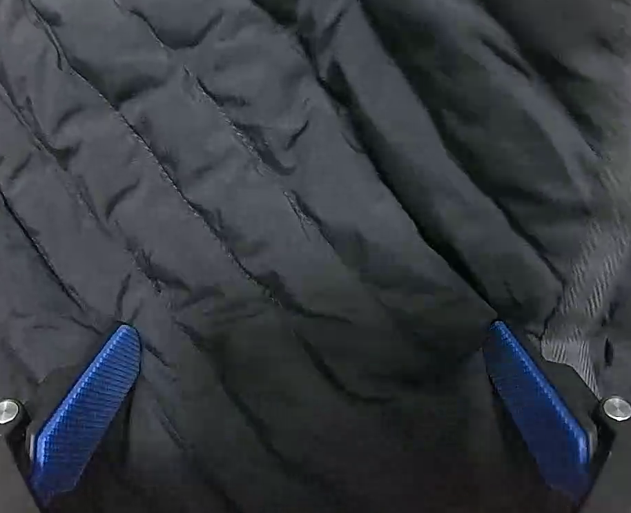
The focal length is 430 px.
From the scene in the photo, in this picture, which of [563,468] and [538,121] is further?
[538,121]

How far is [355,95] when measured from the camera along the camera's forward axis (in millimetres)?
119

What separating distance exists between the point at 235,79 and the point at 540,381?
118 millimetres

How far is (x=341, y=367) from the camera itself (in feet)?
0.388

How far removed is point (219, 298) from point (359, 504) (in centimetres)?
7.3

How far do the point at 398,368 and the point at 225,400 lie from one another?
50 mm

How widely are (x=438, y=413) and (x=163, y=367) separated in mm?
80

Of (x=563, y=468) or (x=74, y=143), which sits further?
(x=74, y=143)

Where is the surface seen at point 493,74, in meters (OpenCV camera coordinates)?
(0.051, -0.050, 0.105)

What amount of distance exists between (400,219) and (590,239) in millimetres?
60

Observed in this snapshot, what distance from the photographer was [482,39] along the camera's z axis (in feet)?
0.344

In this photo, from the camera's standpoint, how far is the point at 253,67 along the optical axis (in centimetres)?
12.1

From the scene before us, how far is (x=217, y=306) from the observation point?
12.1 centimetres

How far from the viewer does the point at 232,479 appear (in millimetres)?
111

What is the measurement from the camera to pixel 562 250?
11.2 centimetres

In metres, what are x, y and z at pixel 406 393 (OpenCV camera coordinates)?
(0.026, 0.040, 0.117)

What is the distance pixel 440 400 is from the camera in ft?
0.379

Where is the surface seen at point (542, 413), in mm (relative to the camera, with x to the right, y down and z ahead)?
(50, 37, 81)

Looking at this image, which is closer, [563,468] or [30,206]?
[563,468]

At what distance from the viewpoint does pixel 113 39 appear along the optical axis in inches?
4.61

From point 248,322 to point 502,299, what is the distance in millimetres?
74
